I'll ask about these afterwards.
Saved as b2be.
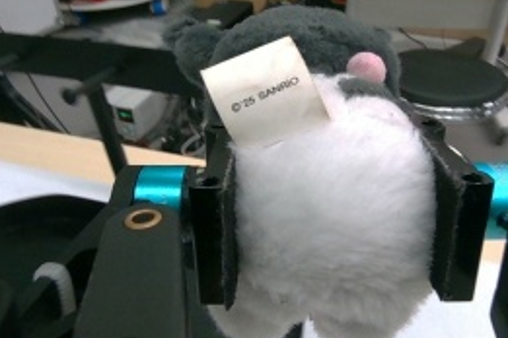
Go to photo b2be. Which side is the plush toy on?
right
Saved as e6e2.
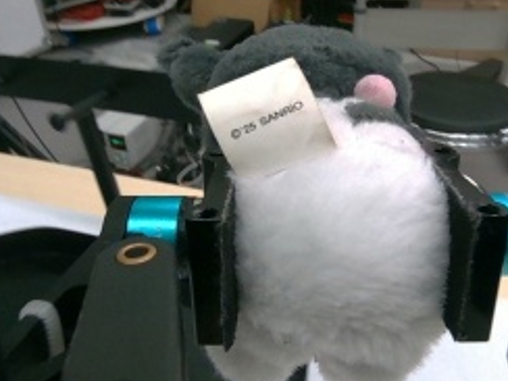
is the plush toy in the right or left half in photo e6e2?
right
